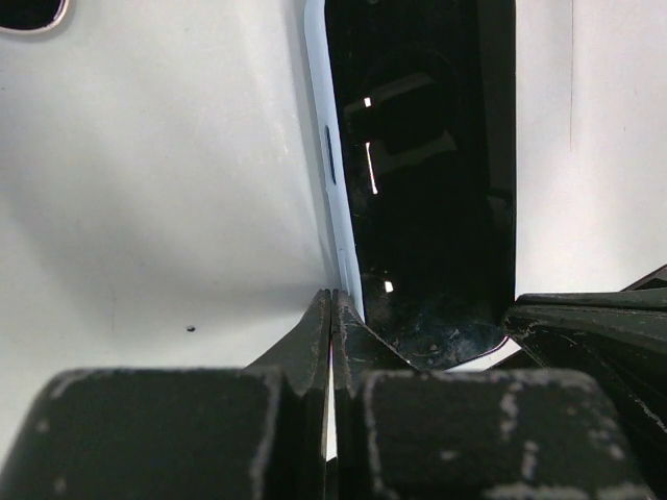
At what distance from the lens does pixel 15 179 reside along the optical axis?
4.11 inches

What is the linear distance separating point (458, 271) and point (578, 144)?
0.10 metres

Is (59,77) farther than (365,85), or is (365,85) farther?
(365,85)

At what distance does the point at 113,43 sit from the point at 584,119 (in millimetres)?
197

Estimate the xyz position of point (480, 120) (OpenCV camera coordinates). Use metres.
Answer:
(0.055, -0.051, 0.156)

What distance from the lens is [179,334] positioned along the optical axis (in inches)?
5.24

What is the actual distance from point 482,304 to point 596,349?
0.04m

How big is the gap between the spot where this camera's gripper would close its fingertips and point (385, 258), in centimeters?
2.5

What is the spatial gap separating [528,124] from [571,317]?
8.7 cm

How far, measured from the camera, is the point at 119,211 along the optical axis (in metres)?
0.12

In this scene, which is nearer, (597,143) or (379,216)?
(379,216)

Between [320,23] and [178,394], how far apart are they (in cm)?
12.5

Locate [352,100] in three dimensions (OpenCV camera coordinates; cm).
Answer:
(0.5, -5.1, 13.5)

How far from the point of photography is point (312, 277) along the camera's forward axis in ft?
0.49

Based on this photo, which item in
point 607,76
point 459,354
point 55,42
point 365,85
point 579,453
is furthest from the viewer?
point 607,76

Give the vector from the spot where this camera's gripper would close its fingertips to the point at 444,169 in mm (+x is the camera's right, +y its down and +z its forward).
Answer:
(42, -49, 4)

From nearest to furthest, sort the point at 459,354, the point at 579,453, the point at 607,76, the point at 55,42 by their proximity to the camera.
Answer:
1. the point at 579,453
2. the point at 55,42
3. the point at 459,354
4. the point at 607,76

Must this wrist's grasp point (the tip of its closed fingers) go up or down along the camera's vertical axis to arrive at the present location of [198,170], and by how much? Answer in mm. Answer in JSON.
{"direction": "up", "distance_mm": 43}

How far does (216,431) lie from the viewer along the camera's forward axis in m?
0.03

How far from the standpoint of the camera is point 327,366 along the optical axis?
0.09 metres

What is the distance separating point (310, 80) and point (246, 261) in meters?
0.06

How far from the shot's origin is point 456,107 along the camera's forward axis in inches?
5.94

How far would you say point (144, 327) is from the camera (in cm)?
12.8

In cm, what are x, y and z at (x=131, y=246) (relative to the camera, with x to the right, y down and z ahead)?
(-6.1, -0.2, 12.0)

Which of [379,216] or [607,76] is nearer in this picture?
[379,216]

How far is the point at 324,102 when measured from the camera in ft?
0.44

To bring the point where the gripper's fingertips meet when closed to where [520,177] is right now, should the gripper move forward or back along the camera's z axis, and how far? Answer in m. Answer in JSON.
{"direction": "forward", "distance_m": 0.034}
